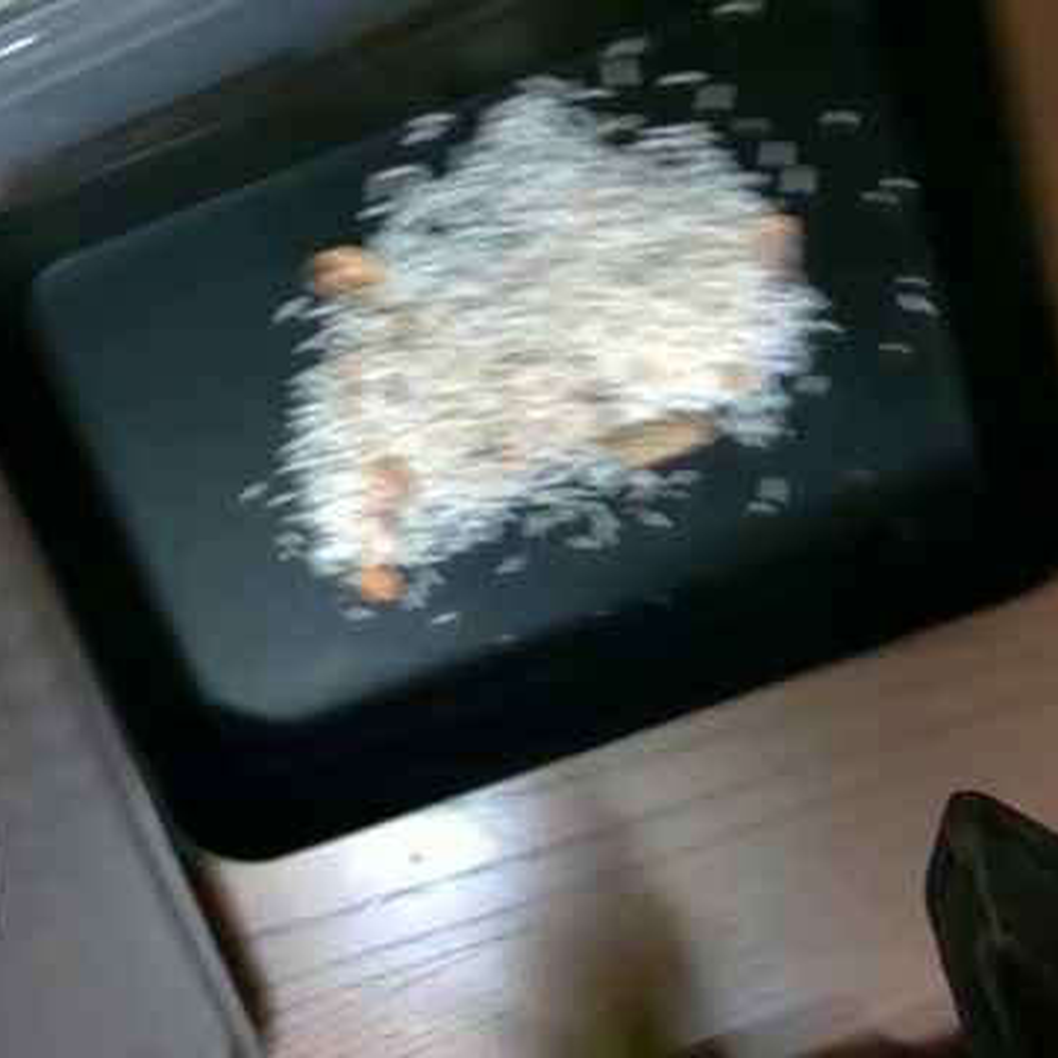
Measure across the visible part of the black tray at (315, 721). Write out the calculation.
True size ~ 27.3 cm
Edge pixels: (45, 544), (1020, 206)
Size in the image = sqrt((1020 - 45)**2 + (544 - 206)**2) = 1032 px
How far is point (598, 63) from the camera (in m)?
0.261
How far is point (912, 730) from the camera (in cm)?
31.4
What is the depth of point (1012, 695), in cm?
31.2
